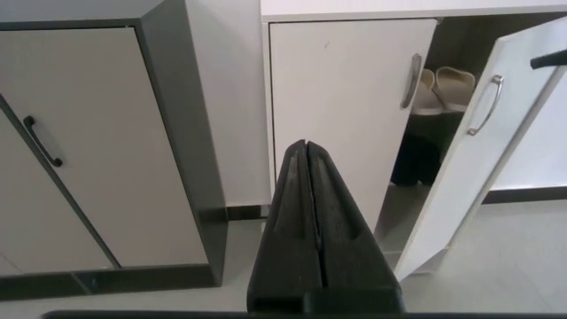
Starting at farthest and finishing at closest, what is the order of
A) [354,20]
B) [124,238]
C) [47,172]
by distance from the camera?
[124,238] > [47,172] > [354,20]

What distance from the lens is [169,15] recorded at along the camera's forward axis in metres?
0.513

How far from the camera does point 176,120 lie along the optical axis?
0.534m

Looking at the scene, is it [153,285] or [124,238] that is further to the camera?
[153,285]

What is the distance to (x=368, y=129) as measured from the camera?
1.754 feet

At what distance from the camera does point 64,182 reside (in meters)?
0.559

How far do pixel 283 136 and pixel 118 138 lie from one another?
0.292 metres

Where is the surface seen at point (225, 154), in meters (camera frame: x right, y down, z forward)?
(-0.172, -0.025, 0.874)

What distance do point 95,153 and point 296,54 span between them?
0.401m

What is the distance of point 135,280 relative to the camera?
843mm

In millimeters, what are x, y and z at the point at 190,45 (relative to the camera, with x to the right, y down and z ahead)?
(-202, -259, 636)

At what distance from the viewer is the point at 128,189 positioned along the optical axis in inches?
23.03

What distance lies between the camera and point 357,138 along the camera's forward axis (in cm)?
54.5

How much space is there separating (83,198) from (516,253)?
1.243 m

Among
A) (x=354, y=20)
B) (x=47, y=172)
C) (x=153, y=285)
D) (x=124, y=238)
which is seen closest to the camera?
(x=354, y=20)

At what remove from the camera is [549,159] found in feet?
3.236

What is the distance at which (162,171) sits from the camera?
1.851 ft

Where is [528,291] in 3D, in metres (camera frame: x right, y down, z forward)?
(0.731, 0.384, 0.849)

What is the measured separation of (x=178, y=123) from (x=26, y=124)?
236 mm

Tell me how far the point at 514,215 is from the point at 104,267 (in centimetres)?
133.1

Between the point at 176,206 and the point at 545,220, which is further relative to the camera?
the point at 545,220

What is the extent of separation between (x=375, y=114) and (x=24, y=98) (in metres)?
0.574

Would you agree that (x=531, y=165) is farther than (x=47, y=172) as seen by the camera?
Yes
